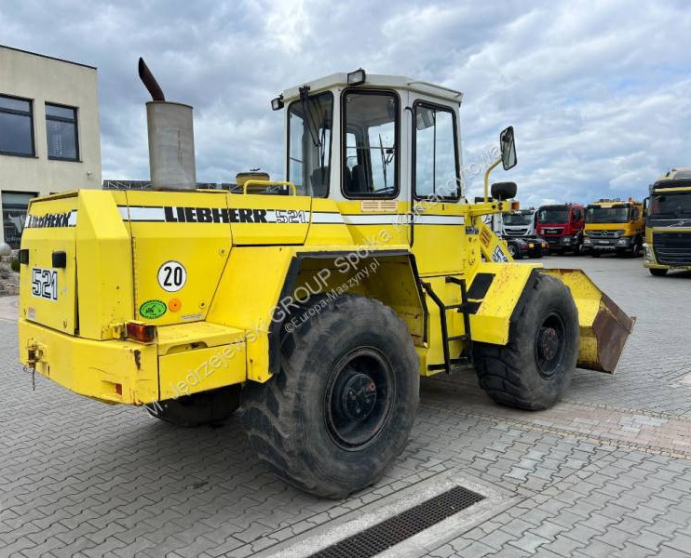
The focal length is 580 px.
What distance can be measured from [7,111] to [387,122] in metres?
18.4

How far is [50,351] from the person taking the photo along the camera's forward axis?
345 centimetres

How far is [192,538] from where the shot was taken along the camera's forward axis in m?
3.20

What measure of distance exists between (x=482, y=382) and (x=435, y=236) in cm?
139

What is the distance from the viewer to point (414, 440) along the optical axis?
4555mm

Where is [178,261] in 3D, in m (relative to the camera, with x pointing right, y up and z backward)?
(-0.97, 0.10, -3.34)

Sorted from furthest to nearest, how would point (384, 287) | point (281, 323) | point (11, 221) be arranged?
1. point (11, 221)
2. point (384, 287)
3. point (281, 323)

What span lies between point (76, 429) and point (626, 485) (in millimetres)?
4418

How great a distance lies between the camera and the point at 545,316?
5102 mm

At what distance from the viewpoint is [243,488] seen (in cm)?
381

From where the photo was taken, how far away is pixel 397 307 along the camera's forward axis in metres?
4.35

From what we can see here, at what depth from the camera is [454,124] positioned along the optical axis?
507 cm

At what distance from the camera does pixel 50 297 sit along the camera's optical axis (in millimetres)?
3547

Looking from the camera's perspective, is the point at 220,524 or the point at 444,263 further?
the point at 444,263

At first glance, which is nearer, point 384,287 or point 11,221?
point 384,287

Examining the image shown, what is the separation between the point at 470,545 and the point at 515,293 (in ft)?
7.76

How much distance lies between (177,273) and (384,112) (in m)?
2.16

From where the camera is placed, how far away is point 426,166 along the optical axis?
15.5 ft

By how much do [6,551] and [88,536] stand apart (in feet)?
1.33

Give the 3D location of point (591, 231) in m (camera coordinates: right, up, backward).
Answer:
(11.54, 2.25, -26.95)

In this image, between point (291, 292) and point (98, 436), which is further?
point (98, 436)

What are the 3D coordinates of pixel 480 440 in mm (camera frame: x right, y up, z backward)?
(1066, -1271, -4527)

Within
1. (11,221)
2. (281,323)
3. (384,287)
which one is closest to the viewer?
(281,323)
